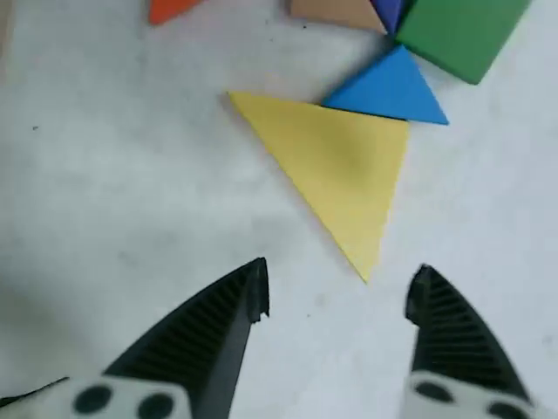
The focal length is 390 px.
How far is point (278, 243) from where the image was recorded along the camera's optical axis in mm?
173

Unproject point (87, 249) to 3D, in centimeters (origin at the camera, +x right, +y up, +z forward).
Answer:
(-8.8, -1.7, 17.3)

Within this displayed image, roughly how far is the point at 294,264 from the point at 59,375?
0.448 ft

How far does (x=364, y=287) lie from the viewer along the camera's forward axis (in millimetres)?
181

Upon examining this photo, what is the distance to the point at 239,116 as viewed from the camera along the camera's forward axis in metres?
0.15

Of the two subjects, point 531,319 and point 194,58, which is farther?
point 531,319

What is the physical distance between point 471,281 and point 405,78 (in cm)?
9.7

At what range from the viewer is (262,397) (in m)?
0.21

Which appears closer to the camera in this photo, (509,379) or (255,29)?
(509,379)

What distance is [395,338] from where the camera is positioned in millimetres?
192

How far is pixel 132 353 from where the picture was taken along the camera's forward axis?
8.5 centimetres

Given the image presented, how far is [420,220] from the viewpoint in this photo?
0.554ft

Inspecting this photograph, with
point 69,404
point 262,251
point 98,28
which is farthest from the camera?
point 262,251

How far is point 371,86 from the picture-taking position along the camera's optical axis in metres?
0.14

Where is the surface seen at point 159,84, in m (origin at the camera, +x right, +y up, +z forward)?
(-0.048, 0.047, 0.147)

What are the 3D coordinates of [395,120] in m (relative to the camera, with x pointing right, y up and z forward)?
(0.041, 0.034, 0.149)

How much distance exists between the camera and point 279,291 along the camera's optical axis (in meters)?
0.18

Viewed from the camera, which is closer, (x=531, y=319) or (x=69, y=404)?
(x=69, y=404)

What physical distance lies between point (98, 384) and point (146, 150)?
10.2 cm

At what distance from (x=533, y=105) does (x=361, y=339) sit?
12.5cm

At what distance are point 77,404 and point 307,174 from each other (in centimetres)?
10.6

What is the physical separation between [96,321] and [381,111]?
16.1cm

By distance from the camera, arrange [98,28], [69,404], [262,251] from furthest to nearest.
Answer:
[262,251]
[98,28]
[69,404]
